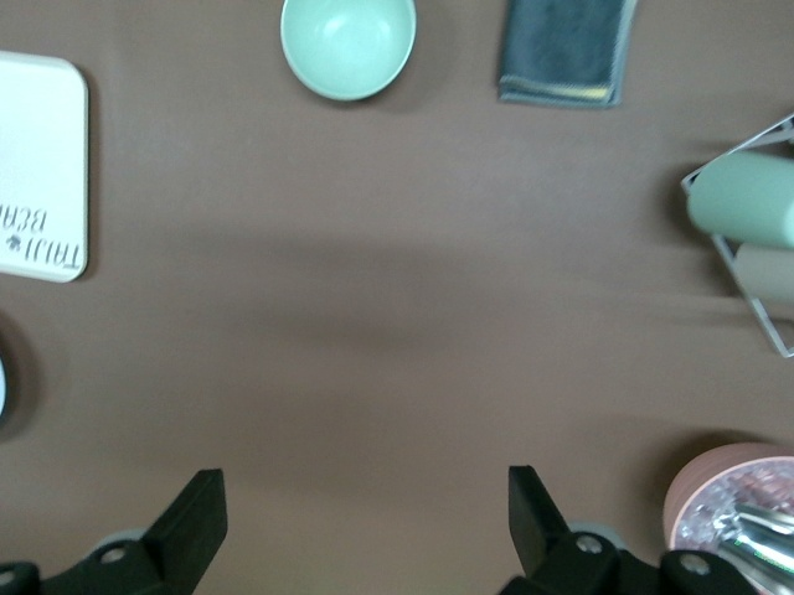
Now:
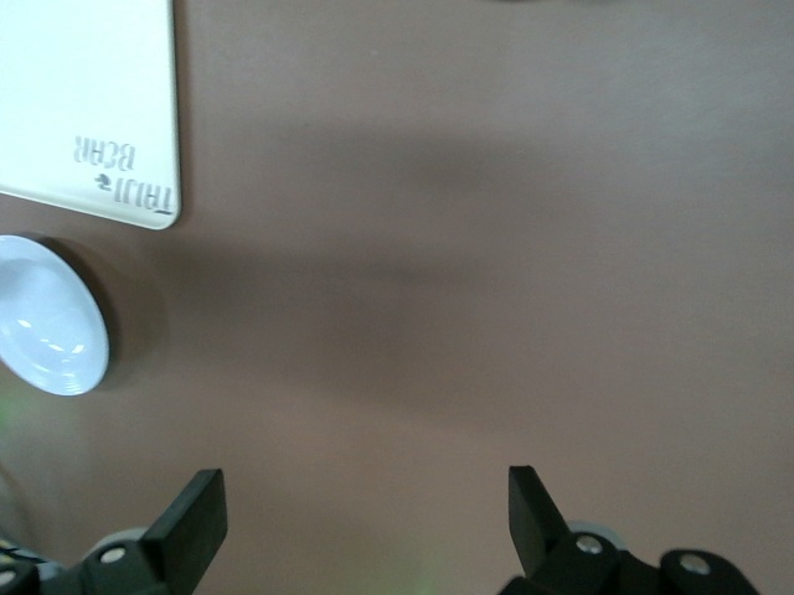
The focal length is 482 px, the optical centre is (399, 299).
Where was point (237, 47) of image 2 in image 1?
[142, 135]
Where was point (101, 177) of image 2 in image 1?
[12, 239]
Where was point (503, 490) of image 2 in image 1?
[373, 489]
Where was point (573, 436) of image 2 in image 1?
[422, 432]
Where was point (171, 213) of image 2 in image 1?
[77, 267]
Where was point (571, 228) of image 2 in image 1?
[400, 264]
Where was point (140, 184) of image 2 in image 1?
[50, 243]
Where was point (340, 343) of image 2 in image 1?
[229, 372]
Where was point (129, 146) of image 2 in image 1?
[42, 211]
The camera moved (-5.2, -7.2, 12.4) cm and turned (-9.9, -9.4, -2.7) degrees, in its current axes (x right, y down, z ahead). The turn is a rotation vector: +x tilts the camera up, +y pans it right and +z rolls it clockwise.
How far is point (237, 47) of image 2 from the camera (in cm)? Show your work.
In image 1: (142, 135)
Lens distortion: small
Corrected for the turn = (142, 135) rotated by (9.9, 9.4, 2.7) degrees = (231, 41)
Parallax in x = 231 − 237 = -6 px, too small to triangulate
Estimated depth ≈ 44.6 cm
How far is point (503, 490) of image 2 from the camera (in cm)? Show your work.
In image 1: (373, 489)
Lens distortion: small
Corrected for the turn = (373, 489) rotated by (9.9, 9.4, 2.7) degrees = (445, 399)
Parallax in y = 399 − 490 = -91 px
Pixels from centre = 399 − 299 = 100 px
Depth = (focal length × move down − pixels from centre × move ahead) / parallax = (482 × (-7.2) − 100 × 12.4) / (-91) = (-3470.4 − 1240) / (-91) = -4710.4 / (-91) = 51.8 cm
